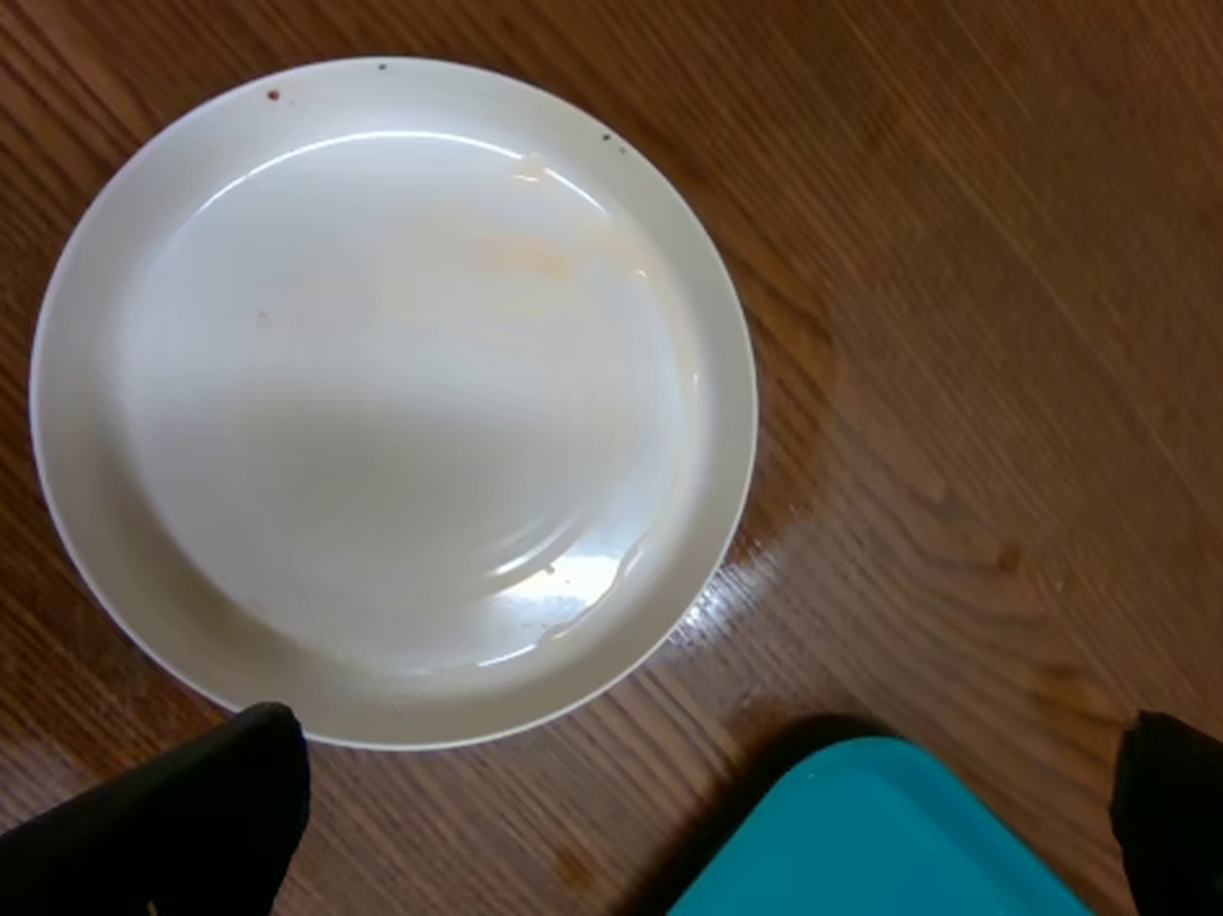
- Looking at the white plate at 393,401, how wide is it? (Unit: cm) Number only.
= 18.7
- How far does the camera sit from the white plate at 393,401? (Unit: cm) Number only.
= 24.5
